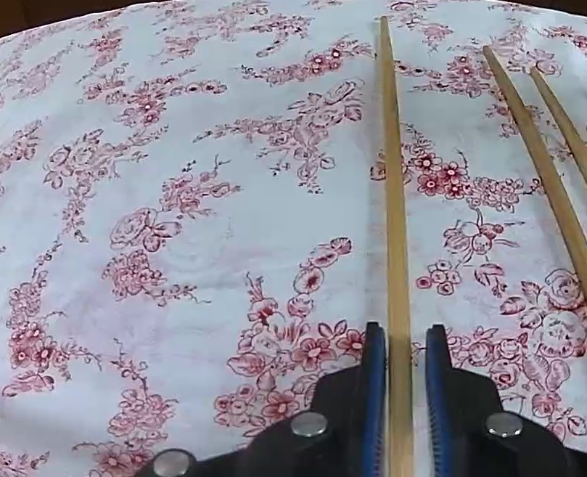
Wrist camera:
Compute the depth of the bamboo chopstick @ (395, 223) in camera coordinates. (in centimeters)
15.5
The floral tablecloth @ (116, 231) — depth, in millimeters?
169
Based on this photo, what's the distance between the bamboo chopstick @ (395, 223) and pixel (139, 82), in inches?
6.9
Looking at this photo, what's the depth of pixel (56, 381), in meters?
0.132
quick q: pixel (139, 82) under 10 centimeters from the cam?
No.
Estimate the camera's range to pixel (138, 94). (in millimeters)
230
